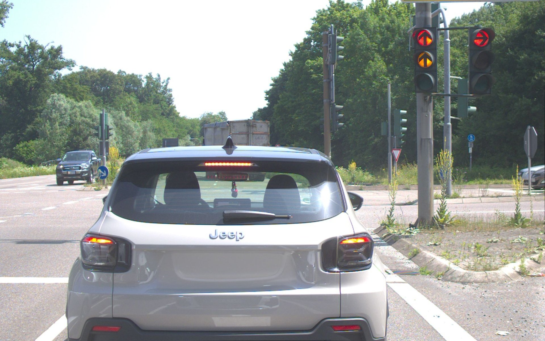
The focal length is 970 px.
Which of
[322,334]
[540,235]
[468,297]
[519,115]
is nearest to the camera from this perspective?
[322,334]

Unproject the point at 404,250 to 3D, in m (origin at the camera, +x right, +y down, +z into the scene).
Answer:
(2.08, 1.29, 15.08)

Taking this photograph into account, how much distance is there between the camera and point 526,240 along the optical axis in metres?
14.6

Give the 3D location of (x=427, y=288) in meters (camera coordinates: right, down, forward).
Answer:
(1.76, 1.36, 10.94)

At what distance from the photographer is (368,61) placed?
7013cm

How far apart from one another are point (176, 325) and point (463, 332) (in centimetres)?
402

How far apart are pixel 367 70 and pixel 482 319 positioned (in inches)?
2460

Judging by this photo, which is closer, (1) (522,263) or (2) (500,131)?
(1) (522,263)

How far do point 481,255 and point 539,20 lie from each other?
46726 millimetres

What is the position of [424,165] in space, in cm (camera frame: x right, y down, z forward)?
(981, -12, 6194)

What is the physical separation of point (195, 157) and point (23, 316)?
416 centimetres

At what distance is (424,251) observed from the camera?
13.9 meters

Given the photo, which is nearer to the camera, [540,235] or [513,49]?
[540,235]

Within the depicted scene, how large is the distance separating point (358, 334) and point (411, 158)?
6208 centimetres

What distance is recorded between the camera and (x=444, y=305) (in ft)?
31.8

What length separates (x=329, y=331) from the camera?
16.3 ft

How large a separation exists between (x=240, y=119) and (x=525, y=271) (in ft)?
162

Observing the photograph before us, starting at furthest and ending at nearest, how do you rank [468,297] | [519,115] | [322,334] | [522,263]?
1. [519,115]
2. [522,263]
3. [468,297]
4. [322,334]

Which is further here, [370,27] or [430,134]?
[370,27]

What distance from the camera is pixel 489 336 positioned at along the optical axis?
809 centimetres

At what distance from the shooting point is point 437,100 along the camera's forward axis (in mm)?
63896

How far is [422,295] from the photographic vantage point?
1042cm

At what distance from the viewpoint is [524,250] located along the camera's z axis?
13.5m
